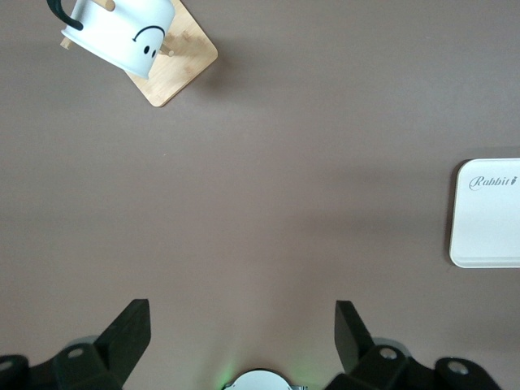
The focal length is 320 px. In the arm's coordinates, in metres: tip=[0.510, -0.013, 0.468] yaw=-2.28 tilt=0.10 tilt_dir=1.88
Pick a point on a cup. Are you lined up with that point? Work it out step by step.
Cup: at (122, 33)
Going straight down, the gripper lands at: (270, 188)
Offset right in the image: about -0.137 m
Offset up in the image: about 0.203 m
Image right, in the arm's axes = (cos(yaw), sin(yaw)) = (cos(-2.28), sin(-2.28)) = (-0.651, -0.759)
Image up, in the arm's axes = (-sin(yaw), cos(yaw)) = (0.759, -0.651)
Move = offset right * image right + offset up * image up = -0.137 * (-0.651, -0.759) + 0.203 * (0.759, -0.651) = (0.243, -0.028) m
New position = tip + move = (0.510, -0.013) + (0.243, -0.028) = (0.753, -0.041) m
Distance to move = sqrt(0.243^2 + (-0.028)^2) = 0.245 m
Lined up (within 0.02 m)? 0.245 >= 0.02, so no
